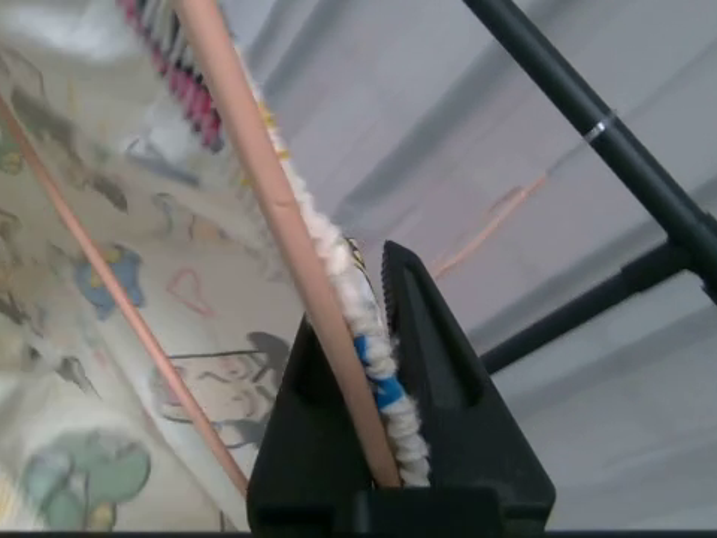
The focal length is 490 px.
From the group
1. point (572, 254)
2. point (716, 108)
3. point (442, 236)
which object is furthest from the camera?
point (442, 236)

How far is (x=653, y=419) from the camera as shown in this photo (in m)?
0.944

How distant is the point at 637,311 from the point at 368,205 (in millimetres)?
693

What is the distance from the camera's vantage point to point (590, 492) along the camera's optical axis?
3.572 feet

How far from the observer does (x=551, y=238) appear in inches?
39.43

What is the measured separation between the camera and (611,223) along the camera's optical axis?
0.900 meters

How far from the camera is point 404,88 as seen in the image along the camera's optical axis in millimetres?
1118

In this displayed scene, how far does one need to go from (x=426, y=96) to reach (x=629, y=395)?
0.737 m

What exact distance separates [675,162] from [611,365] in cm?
38.4

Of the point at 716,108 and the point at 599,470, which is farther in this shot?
the point at 599,470

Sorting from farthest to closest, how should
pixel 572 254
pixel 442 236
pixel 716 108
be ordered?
pixel 442 236
pixel 572 254
pixel 716 108

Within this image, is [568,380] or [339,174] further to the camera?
[339,174]

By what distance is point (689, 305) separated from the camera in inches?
33.22

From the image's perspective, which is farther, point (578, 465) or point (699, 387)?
point (578, 465)

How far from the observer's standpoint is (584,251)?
3.094 ft

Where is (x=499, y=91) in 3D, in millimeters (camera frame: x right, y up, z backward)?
(281, 355, -992)

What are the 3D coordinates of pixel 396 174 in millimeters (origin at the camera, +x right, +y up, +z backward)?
(93, 238, -1232)

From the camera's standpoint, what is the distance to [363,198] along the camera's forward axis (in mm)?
1333

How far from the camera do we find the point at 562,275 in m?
1.002

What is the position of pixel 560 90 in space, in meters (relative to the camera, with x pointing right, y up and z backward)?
(0.155, 0.137, -0.382)

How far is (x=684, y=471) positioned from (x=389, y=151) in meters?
0.903

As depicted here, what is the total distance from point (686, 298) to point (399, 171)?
65.5 centimetres

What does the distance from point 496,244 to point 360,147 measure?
0.442m
